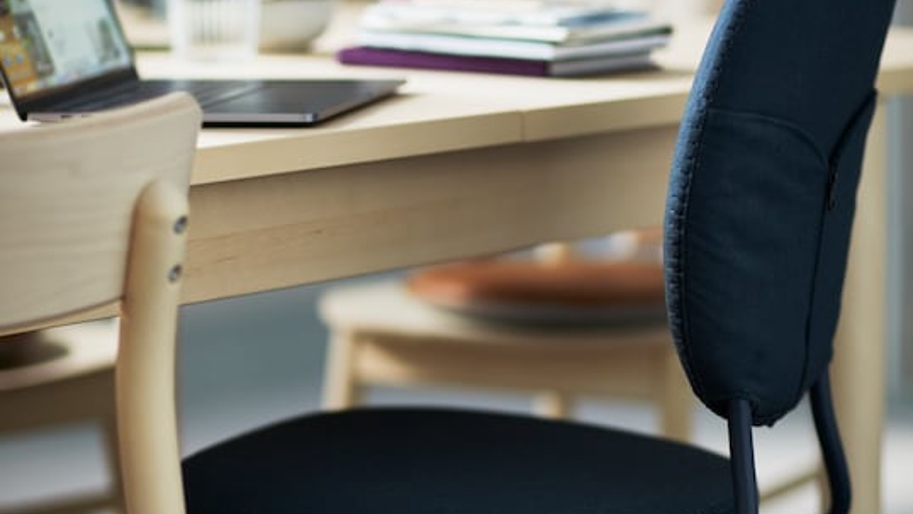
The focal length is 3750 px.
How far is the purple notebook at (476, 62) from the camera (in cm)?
323.5
